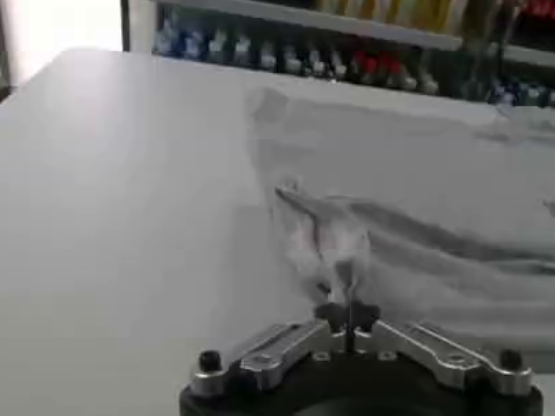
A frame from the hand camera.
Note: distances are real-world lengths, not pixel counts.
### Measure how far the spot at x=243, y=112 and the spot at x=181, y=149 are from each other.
101 millimetres.

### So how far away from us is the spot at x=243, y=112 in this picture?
462 millimetres.

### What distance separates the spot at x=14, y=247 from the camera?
269 millimetres.

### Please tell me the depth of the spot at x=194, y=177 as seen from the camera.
352 millimetres.

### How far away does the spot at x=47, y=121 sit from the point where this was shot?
391 millimetres.

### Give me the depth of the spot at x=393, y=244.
303 millimetres.

